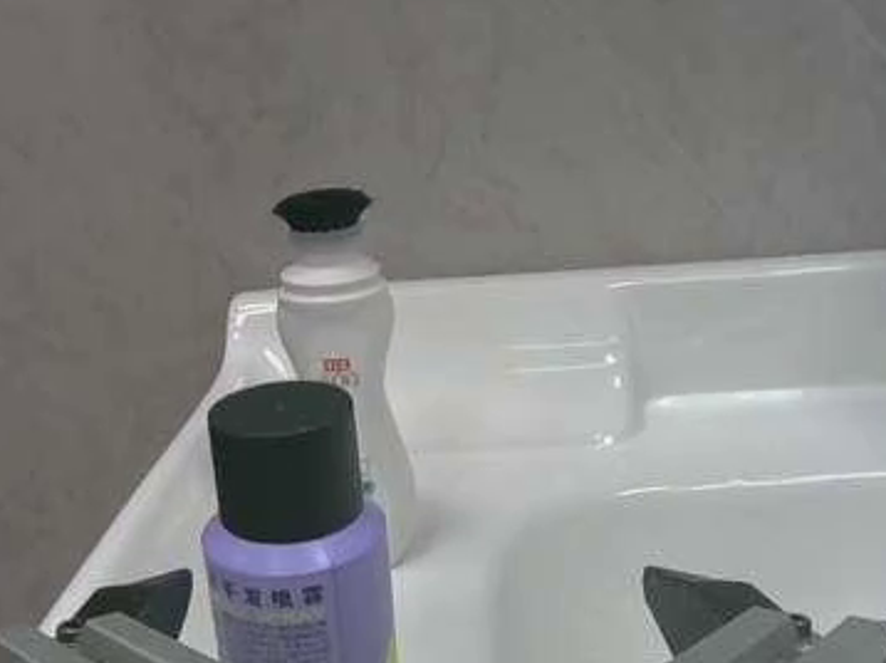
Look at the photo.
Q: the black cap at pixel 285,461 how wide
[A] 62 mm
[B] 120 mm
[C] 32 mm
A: [C] 32 mm
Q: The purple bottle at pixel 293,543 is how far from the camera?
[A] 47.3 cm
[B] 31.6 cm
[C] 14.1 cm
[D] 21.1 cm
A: [D] 21.1 cm
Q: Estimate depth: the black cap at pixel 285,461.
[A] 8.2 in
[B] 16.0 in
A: [A] 8.2 in
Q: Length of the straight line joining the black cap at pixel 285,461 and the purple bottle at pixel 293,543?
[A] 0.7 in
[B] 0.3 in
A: [A] 0.7 in
